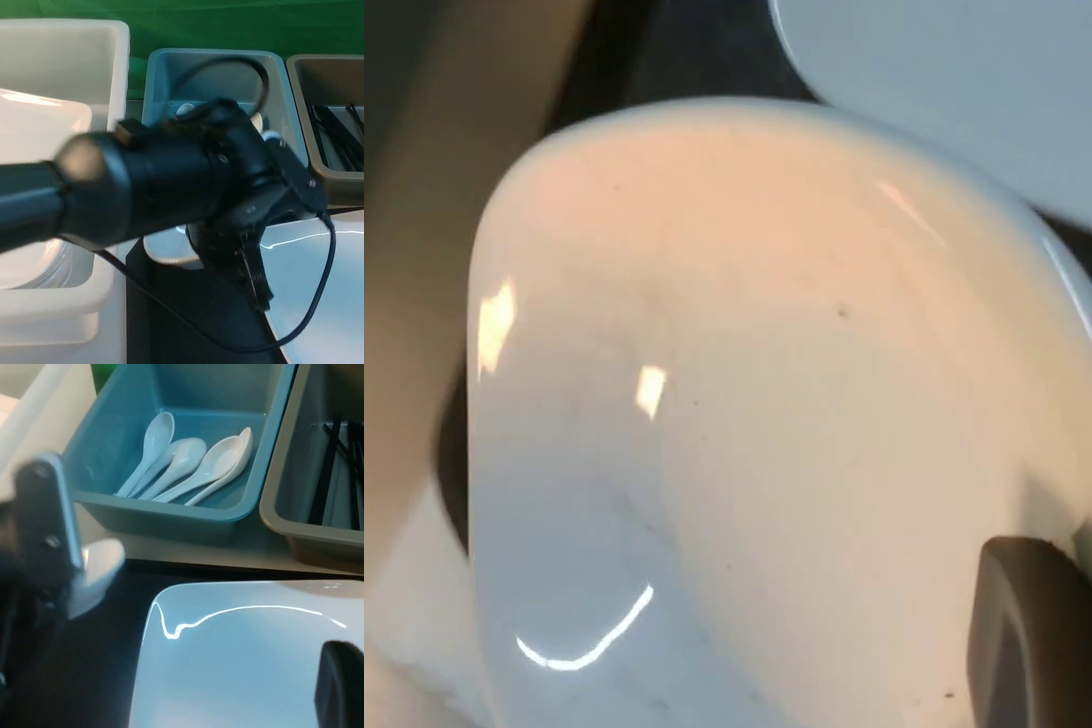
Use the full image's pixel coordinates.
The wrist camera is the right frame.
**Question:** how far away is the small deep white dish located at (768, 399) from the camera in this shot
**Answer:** Depth: 14 centimeters.

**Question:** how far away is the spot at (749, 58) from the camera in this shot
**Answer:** Depth: 22 centimeters.

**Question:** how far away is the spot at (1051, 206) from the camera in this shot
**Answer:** Depth: 19 centimeters.

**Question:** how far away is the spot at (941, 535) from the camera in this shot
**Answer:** Depth: 13 centimeters.

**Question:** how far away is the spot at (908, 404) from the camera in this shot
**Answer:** Depth: 13 centimeters.

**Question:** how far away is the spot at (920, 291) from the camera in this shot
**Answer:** Depth: 13 centimeters.

